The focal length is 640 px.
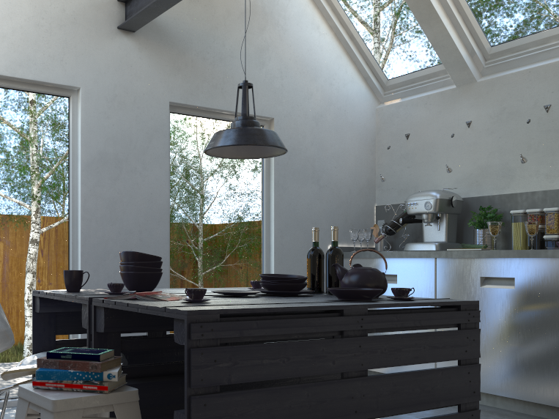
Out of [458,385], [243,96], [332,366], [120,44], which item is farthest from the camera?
[120,44]

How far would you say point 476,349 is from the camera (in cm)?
292

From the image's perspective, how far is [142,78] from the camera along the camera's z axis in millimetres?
4579

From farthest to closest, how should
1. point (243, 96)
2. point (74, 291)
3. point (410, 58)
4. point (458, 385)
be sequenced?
point (410, 58) > point (243, 96) > point (74, 291) > point (458, 385)

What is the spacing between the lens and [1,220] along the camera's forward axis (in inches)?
155

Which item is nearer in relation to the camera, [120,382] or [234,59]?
[120,382]

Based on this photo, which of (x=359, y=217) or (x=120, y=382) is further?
(x=359, y=217)

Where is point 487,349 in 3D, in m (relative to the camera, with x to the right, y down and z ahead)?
(1.36, 0.94, 4.48)

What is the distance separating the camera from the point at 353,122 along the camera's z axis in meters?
5.91

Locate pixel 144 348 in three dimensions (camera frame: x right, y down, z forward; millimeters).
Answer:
(-592, 608, 2730)

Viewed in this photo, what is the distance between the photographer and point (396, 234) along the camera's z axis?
542cm

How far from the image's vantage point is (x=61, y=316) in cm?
330

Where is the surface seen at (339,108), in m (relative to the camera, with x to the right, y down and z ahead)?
(0.51, -0.87, 5.81)

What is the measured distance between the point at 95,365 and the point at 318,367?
2.63 ft

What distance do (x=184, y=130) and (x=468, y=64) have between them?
7.29ft

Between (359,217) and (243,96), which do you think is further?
(359,217)

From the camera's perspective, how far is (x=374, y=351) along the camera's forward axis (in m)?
2.52

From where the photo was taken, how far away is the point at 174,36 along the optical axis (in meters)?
4.78

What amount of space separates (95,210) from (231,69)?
5.31 ft

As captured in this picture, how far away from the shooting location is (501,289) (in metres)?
4.44

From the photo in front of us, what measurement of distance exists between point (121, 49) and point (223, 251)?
168 centimetres

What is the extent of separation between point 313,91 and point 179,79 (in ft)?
4.36

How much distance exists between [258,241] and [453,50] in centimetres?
206
